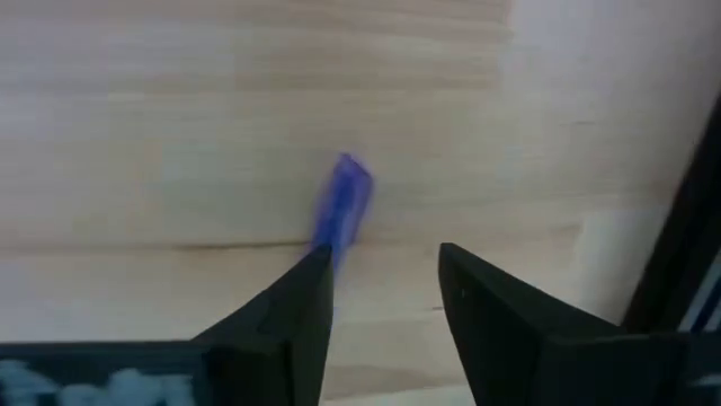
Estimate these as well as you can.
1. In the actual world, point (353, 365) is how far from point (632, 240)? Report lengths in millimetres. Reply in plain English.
Point (353, 365) and point (632, 240) are 124 millimeters apart.
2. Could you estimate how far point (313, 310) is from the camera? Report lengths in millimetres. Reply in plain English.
Point (313, 310) lies at roughly 73 millimeters from the camera.
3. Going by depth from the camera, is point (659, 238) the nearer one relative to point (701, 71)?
No.
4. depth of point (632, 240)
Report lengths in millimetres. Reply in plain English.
In camera coordinates, point (632, 240) has a depth of 143 millimeters.
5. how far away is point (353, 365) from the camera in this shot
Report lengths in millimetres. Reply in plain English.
Seen from the camera, point (353, 365) lies at a depth of 155 millimeters.
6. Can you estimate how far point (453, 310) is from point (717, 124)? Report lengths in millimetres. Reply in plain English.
A string stretched from point (717, 124) to point (453, 310) would measure 112 millimeters.
